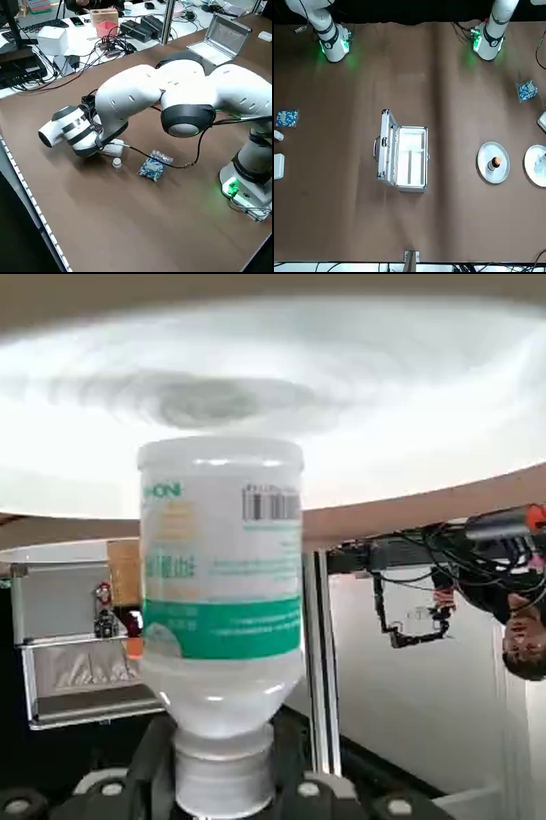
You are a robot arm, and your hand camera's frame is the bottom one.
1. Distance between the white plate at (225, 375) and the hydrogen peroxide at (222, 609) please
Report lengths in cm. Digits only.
5.7
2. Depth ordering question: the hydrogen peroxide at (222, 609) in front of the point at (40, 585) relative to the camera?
Yep.
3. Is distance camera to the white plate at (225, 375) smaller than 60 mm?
Nope.
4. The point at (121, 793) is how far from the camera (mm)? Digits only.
104
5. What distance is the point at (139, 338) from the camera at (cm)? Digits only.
10.5
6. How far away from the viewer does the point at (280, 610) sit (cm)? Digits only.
13.2
